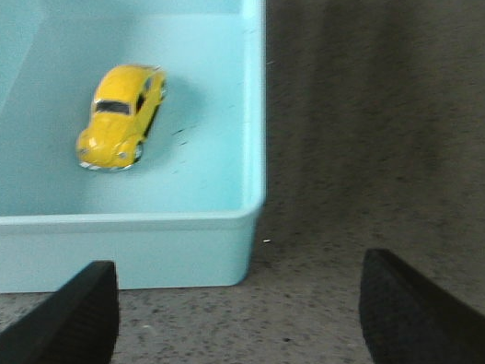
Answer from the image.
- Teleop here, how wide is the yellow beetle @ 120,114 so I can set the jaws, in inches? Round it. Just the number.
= 2
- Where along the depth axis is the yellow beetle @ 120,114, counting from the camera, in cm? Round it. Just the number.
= 35
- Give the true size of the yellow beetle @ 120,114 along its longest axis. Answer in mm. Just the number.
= 92
